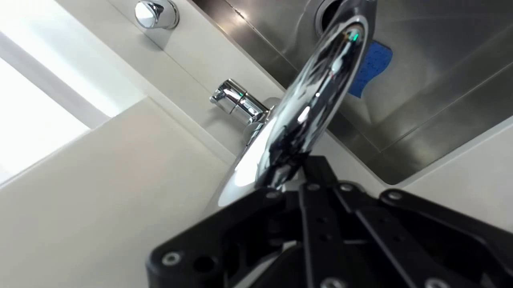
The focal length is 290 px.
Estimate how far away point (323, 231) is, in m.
0.09
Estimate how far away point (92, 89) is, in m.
0.47
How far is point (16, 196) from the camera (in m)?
0.27
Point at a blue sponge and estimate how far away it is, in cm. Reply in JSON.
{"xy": [378, 57], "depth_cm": 59.5}
